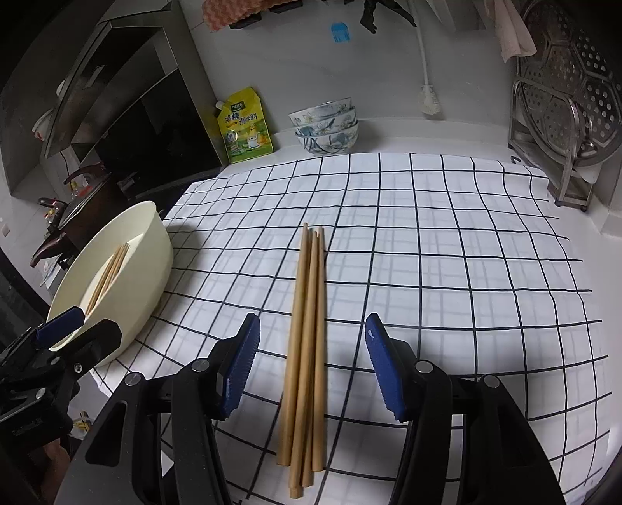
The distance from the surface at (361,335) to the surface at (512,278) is 155 millimetres.
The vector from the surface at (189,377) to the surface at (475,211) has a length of 306 millimetres.
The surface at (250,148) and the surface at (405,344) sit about 547 millimetres from each other.
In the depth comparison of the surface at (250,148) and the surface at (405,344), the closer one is the surface at (405,344).
